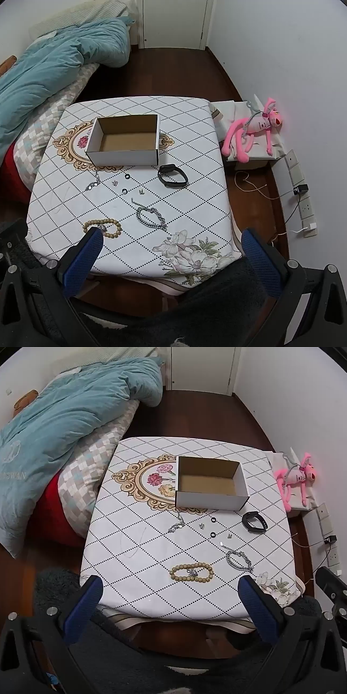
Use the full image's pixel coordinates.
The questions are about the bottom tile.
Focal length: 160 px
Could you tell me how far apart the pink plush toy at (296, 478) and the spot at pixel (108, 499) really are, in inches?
38.6 inches
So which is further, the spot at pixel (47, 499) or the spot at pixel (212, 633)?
the spot at pixel (212, 633)
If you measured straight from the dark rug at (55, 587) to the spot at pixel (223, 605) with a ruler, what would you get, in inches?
14.6 inches
